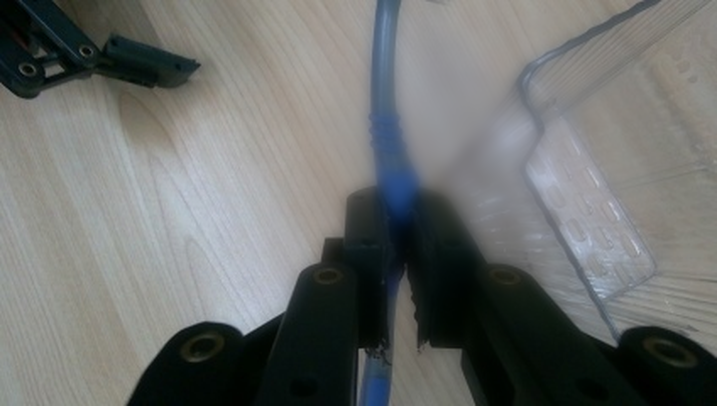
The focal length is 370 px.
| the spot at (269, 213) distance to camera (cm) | 19.1 |
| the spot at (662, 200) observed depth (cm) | 19.4 |
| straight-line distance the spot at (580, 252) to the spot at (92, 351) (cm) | 25.3 |
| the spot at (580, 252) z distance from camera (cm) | 19.0 |
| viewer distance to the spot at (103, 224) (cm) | 18.9 |
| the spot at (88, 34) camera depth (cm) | 20.2 |
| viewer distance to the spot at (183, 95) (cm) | 19.9 |
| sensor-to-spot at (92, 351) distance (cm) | 18.1 |
